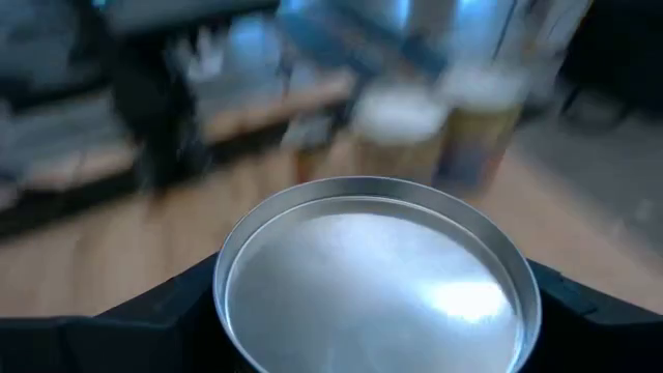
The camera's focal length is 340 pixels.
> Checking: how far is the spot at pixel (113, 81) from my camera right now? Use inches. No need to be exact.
18
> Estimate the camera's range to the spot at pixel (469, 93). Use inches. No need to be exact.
10
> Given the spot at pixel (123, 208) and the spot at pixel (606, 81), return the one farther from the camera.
spot at pixel (606, 81)
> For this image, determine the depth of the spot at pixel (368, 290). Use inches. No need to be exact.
3
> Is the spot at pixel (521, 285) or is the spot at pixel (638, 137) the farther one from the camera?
spot at pixel (638, 137)
